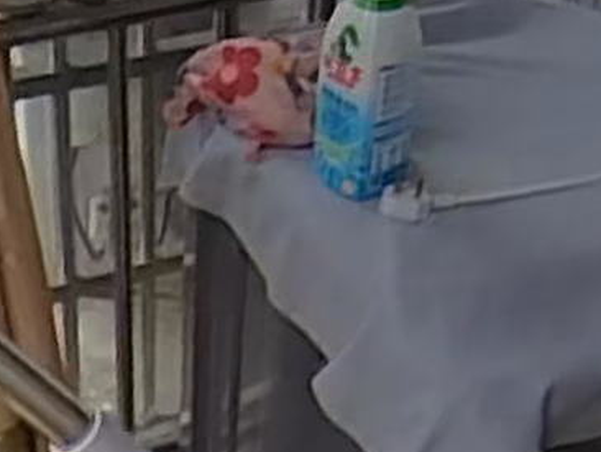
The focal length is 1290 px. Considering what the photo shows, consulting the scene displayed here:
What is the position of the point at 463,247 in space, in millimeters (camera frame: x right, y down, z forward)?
(127, 16, 1010)

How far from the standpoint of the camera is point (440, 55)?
1239 millimetres

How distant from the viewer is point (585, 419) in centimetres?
95.8

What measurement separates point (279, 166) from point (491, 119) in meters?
0.207

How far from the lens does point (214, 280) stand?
1677mm

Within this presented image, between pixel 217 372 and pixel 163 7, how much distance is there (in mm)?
582

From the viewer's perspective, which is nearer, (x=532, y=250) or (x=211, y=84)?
(x=532, y=250)

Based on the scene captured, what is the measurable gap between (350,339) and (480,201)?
0.173m

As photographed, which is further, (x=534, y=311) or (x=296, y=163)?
(x=296, y=163)

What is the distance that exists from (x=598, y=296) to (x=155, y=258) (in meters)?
0.945

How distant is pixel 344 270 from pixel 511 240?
0.139 metres

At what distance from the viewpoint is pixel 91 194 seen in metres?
2.652

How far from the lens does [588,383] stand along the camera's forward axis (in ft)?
3.098

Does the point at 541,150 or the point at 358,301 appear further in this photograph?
the point at 541,150

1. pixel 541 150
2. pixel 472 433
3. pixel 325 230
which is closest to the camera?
pixel 472 433

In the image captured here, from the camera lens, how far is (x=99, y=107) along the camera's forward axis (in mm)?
2533

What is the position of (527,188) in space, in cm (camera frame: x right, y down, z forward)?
(18.9, -3.2, 108.2)

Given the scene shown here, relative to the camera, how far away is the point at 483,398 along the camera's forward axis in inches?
35.69

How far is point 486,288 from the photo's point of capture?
959 mm

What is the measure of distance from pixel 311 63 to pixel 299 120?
50 millimetres

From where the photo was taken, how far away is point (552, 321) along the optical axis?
0.948 metres

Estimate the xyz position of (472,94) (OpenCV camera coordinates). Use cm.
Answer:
(15.9, -12.2, 119.8)

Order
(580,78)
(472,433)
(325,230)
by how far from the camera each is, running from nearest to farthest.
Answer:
(472,433) → (325,230) → (580,78)
